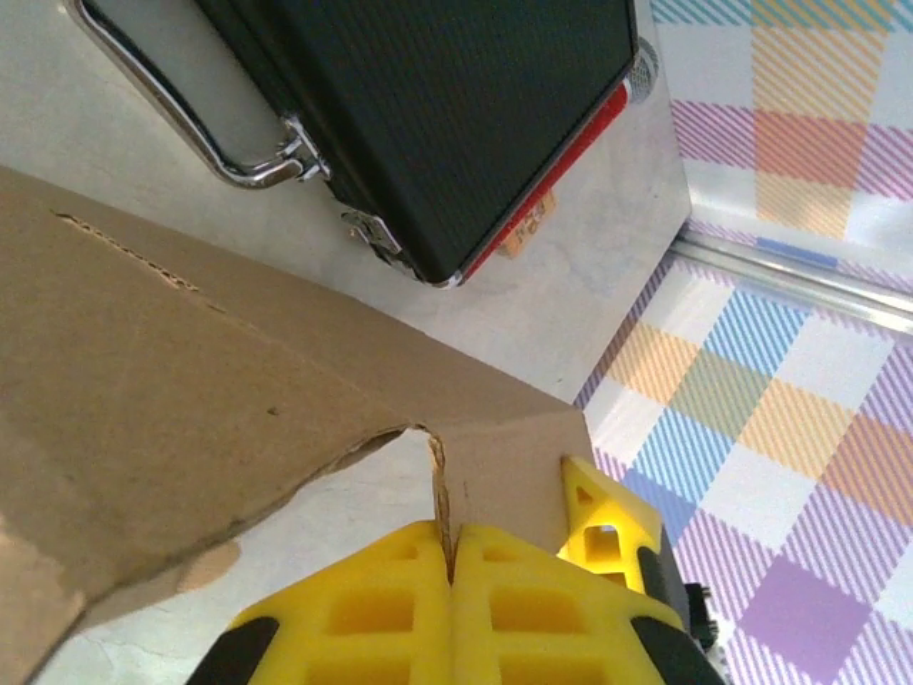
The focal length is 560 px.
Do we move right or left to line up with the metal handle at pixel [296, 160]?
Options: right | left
left
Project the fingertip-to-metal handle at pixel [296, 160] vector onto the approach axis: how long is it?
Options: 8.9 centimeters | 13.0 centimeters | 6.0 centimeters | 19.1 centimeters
19.1 centimeters
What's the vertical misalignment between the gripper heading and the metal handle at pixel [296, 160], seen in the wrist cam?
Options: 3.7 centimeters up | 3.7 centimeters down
3.7 centimeters up
